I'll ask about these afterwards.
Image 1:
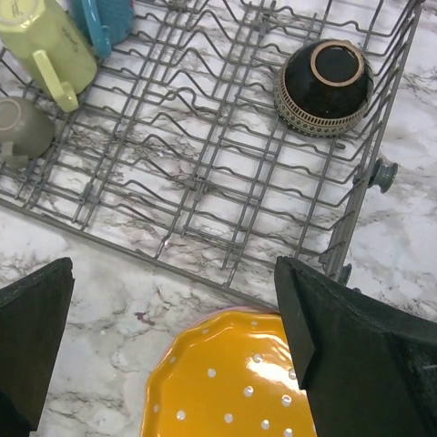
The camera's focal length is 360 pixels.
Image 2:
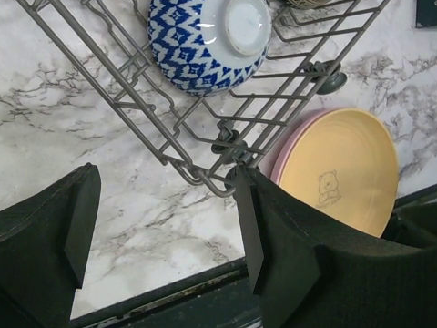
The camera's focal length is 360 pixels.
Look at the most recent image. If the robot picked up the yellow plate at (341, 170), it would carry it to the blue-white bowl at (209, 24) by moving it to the left in the frame.
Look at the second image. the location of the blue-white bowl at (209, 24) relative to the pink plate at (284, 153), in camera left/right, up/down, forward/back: 8.8 centimetres left, 10.3 centimetres up and 11.5 centimetres back
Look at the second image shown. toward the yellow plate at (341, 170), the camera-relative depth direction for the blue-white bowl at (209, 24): farther
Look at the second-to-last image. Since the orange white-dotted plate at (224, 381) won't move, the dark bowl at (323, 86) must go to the left in the image to meet it.
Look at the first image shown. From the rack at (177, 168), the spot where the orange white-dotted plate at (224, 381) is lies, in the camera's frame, 4.8 centimetres right, 21.8 centimetres down and 9.8 centimetres back.
